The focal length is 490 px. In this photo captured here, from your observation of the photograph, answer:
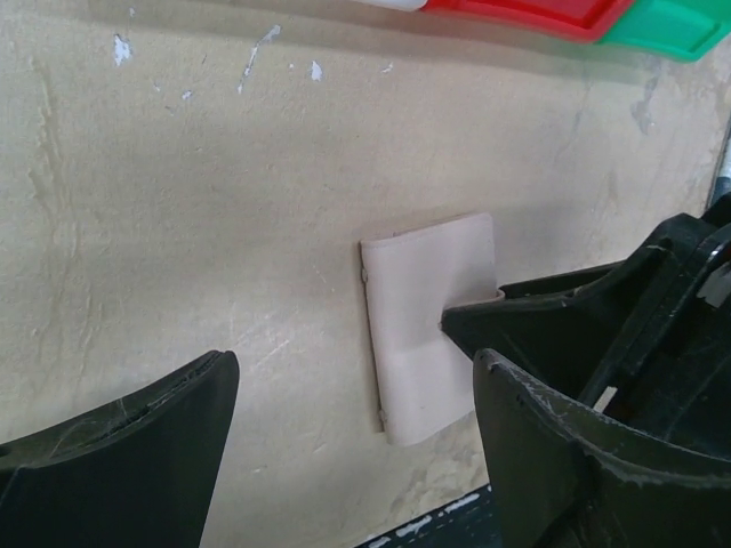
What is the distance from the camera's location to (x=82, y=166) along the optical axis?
0.515ft

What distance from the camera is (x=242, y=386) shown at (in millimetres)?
202

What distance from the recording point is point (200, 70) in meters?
0.172

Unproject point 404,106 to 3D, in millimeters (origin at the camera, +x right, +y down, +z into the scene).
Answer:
(18, -77, 226)

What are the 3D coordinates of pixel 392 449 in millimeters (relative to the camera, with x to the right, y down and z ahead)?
(14, 93, 258)

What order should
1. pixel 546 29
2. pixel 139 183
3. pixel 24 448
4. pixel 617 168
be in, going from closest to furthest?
1. pixel 24 448
2. pixel 139 183
3. pixel 546 29
4. pixel 617 168

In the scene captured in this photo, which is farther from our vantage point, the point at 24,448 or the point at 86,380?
the point at 86,380

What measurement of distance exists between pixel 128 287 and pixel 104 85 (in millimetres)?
66

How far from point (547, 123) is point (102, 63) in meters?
0.234

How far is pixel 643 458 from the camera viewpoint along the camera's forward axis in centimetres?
6.7

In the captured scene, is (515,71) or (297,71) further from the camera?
(515,71)

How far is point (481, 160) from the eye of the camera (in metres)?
0.261

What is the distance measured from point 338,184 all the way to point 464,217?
3.00 inches

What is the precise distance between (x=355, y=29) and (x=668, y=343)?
0.556 feet

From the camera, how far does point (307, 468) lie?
0.747 ft

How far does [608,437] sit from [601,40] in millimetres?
244

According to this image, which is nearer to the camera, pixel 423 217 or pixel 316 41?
pixel 316 41

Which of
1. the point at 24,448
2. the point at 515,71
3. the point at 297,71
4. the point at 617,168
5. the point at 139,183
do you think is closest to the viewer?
the point at 24,448

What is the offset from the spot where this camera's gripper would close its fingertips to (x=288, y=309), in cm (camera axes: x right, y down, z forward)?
(-2.9, -1.1, 6.0)

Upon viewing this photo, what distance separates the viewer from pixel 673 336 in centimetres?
15.6

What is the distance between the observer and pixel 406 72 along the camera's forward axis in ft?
0.733

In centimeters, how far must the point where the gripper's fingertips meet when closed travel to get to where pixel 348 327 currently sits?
8.0

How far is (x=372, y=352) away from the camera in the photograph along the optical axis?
239 mm

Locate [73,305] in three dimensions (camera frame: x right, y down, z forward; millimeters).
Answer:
(-95, 10, 162)

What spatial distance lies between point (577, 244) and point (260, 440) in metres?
0.240

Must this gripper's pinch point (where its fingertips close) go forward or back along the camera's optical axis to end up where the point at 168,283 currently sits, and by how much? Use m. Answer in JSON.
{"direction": "forward", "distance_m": 0.030}

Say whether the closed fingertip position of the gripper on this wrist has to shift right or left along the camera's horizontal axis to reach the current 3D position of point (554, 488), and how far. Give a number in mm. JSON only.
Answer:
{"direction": "right", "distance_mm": 36}
